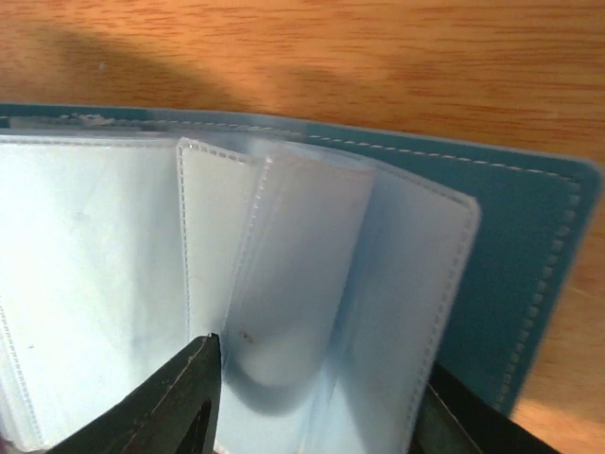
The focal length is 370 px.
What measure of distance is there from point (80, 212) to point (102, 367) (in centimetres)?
4.9

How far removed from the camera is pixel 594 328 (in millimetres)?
82

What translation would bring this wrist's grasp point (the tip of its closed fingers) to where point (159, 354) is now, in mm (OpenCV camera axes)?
(-44, 6, 18)

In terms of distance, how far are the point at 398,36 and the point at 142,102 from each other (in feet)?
0.238

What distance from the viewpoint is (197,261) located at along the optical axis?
0.328ft

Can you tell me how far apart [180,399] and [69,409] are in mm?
67

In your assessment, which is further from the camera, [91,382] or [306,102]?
[91,382]

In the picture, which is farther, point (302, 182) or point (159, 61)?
point (159, 61)

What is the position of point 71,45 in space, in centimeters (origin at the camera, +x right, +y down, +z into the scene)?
(-6.8, -5.3, 11.0)

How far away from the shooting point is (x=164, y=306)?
10.9 cm

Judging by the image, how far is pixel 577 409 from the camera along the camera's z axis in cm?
8.9

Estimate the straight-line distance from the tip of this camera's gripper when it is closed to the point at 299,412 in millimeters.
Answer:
17

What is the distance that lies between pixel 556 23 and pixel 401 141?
0.034 m

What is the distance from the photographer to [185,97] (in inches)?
3.97

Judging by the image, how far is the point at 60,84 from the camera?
0.116m

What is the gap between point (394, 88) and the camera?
8.1cm

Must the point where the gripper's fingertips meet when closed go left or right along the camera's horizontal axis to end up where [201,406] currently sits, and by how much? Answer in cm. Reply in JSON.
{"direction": "left", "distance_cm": 2.3}

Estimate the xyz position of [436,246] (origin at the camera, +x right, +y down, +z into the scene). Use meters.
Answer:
(0.027, 0.004, 0.072)

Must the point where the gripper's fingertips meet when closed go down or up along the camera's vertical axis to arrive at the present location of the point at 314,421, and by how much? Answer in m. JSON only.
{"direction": "down", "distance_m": 0.019}

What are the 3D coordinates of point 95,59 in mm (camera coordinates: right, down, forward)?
(-60, -48, 108)

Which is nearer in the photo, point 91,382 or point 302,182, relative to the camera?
point 302,182

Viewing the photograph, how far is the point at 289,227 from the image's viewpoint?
8.0cm

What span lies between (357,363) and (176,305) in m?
0.056

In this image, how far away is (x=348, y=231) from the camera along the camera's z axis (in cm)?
8.0

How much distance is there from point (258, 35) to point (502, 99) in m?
0.056
